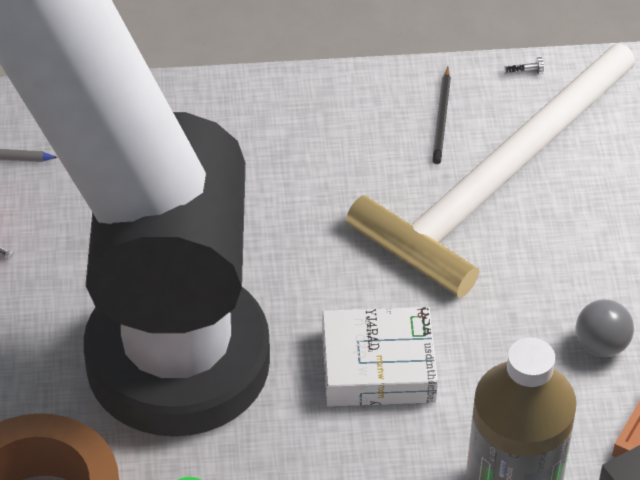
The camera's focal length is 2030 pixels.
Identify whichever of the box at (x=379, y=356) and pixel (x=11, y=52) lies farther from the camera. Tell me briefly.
My answer is the box at (x=379, y=356).
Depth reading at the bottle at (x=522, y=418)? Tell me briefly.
1.31 m, roughly.
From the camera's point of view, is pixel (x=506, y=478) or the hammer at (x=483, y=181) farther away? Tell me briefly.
The hammer at (x=483, y=181).
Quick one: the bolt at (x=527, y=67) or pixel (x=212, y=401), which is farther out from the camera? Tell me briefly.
Looks like the bolt at (x=527, y=67).
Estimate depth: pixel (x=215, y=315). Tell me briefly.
Maybe 1.36 m.
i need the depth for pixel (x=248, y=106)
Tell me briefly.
That's 1.67 m.
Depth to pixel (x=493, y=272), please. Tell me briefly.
It's 1.55 m away.
